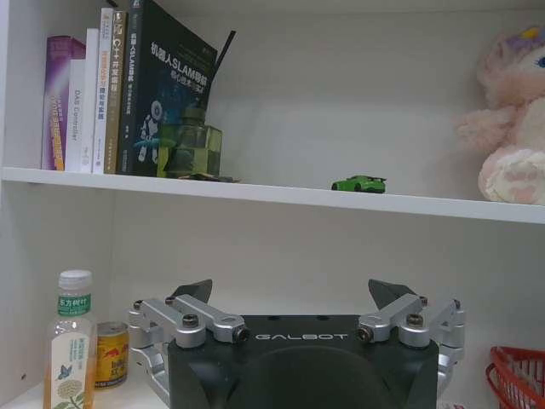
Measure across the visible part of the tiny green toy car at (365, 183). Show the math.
True size ≈ 6.9 cm
Edge pixels: (335, 182), (385, 185)
Size in pixels = √((385 - 335)² + (185 - 182)²) = 50 px
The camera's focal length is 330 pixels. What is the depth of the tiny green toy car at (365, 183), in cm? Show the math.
Depth = focal length × true size / size in pixels = 330 × 6.9 / 50 = 45.5 cm
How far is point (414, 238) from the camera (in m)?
0.576
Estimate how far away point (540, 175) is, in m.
0.355
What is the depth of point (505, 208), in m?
0.334
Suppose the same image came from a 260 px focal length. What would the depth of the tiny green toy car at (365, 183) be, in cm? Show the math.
Depth = focal length × true size / size in pixels = 260 × 6.9 / 50 = 35.9 cm
